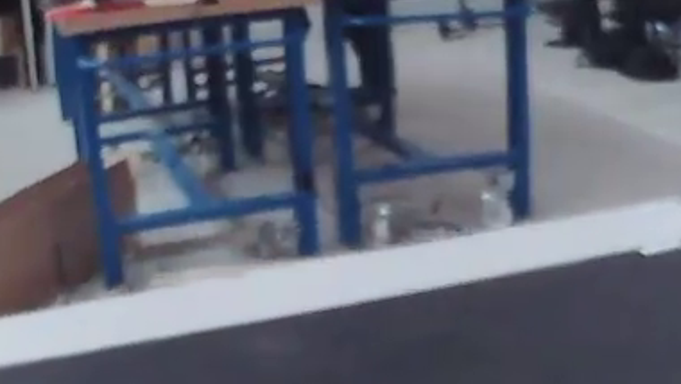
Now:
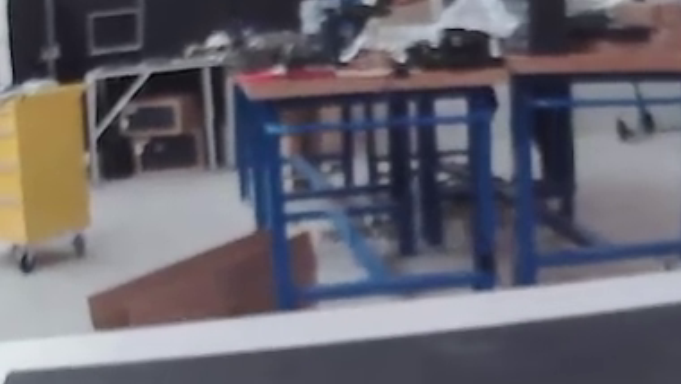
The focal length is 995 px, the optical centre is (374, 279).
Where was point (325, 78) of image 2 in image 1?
[134, 8]
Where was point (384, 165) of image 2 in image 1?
[201, 77]
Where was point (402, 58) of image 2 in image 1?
out of view
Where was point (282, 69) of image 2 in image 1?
[91, 2]
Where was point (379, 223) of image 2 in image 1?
[198, 140]
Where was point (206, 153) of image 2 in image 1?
[28, 72]
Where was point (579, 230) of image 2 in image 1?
[401, 143]
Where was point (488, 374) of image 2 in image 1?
[301, 376]
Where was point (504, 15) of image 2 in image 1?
out of view
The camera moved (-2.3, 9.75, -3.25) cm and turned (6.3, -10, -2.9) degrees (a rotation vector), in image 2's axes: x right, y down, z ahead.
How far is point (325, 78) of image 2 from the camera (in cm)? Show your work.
Match in image 1: (134, 8)
Lens distortion: too large to triangulate
Depth by eye ~ 295.1 cm
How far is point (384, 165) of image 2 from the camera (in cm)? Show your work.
Match in image 1: (201, 77)
Lens distortion: too large to triangulate
Depth by eye ~ 488.4 cm
